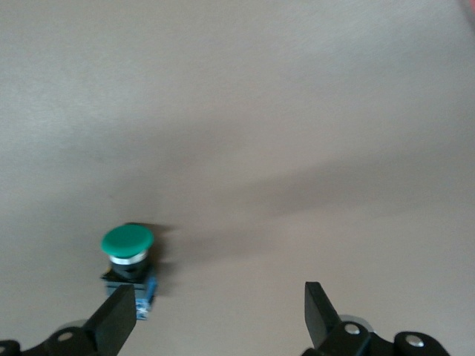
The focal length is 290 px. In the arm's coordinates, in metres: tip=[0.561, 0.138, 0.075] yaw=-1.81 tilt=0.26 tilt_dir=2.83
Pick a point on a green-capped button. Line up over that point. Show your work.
Green-capped button: at (128, 240)
Spot straight below the gripper: (229, 219)
Gap right in the picture ~ -0.080 m
Gap up in the picture ~ -0.006 m
Picture right, in the arm's axes = (cos(yaw), sin(yaw)) = (cos(-1.81), sin(-1.81)) = (-0.237, -0.972)
Picture up, in the arm's axes = (-sin(yaw), cos(yaw)) = (0.972, -0.237)
Move = gap right * picture right + gap up * picture up = -0.080 * (-0.237, -0.972) + (-0.006) * (0.972, -0.237) = (0.013, 0.079) m
New position = tip + move = (0.561, 0.138) + (0.013, 0.079) = (0.574, 0.217) m
Length of the move = sqrt(0.013**2 + 0.079**2) = 0.080 m
Already lined up (within 0.02 m)? 0.080 >= 0.02, so no
